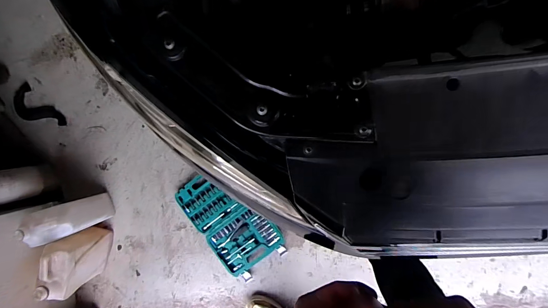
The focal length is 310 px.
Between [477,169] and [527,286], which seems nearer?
[477,169]

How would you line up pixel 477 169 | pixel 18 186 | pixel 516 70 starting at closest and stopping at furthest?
pixel 516 70, pixel 477 169, pixel 18 186

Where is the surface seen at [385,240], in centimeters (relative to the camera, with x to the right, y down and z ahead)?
(16.4, 12.9, 47.0)

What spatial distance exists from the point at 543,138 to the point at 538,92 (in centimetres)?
5.7

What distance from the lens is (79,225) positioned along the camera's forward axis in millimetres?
998

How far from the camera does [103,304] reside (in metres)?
1.203

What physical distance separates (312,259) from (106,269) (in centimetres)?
81.1

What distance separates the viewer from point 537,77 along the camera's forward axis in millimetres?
377

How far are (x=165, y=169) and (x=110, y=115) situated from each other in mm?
304

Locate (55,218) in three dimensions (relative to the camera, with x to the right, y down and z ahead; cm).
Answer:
(-68.1, 20.1, 94.0)

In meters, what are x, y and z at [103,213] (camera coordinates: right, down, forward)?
(-0.646, 0.228, 1.151)

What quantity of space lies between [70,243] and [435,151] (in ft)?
3.604

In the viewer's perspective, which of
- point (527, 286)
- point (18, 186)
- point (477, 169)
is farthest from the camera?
point (527, 286)

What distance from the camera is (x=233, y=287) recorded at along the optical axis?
117.9 cm

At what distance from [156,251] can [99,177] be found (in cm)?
37.0

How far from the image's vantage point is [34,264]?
976mm

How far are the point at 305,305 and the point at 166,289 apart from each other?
105.7cm

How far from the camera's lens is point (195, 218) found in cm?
116.5

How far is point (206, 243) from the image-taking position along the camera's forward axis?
3.892 feet

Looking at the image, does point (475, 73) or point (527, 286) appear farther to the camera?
point (527, 286)

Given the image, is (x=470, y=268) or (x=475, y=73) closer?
(x=475, y=73)

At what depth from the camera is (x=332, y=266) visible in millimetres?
1163

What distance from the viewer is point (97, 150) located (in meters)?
1.212
